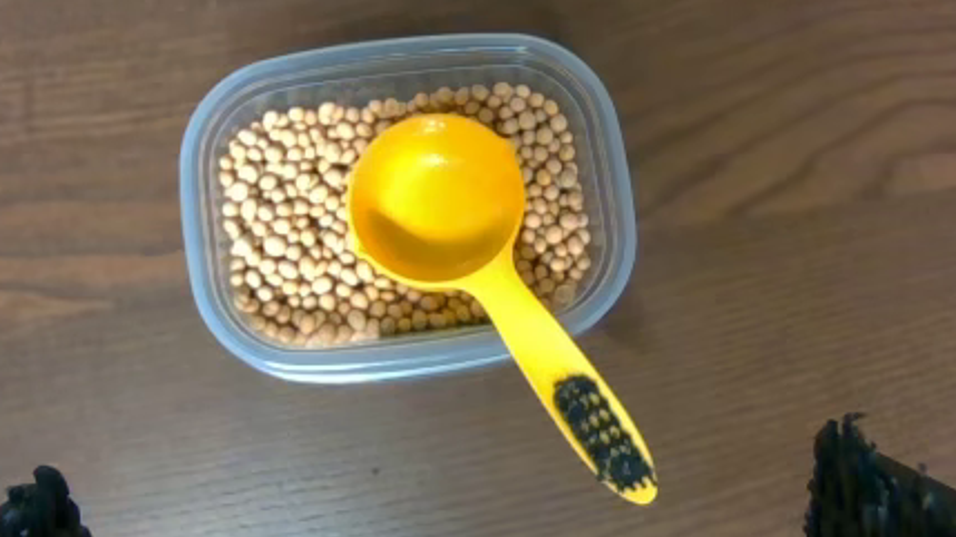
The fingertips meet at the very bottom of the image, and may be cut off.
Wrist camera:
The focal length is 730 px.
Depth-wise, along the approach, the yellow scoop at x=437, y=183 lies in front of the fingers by 18.6 cm.
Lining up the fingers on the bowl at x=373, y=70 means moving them 2.0 cm to the left and 2.6 cm up.
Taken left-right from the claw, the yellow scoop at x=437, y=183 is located 0.4 cm to the right.
